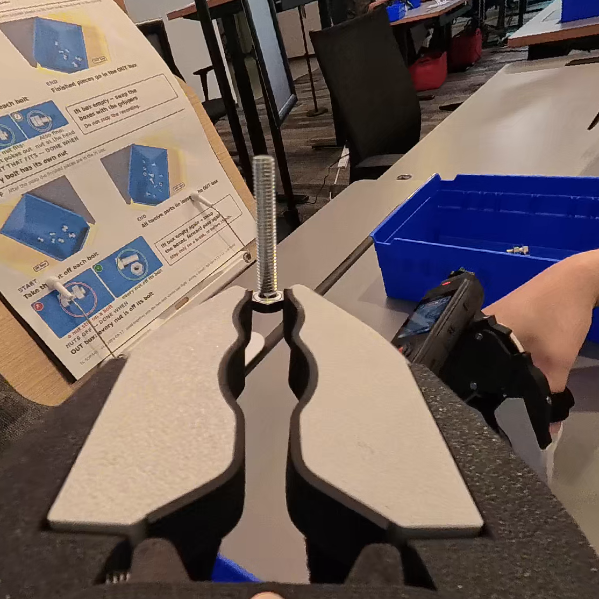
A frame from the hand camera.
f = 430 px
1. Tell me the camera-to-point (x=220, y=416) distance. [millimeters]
79 millimetres, roughly.
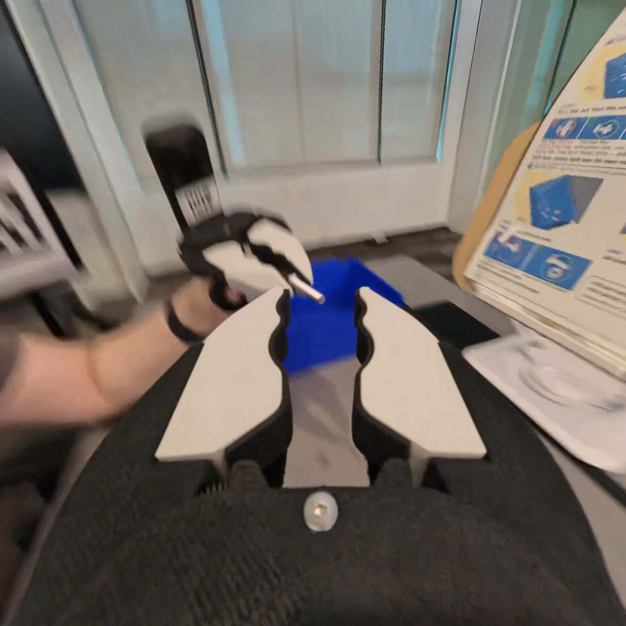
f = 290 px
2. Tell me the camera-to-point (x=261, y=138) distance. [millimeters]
2599 millimetres, roughly.
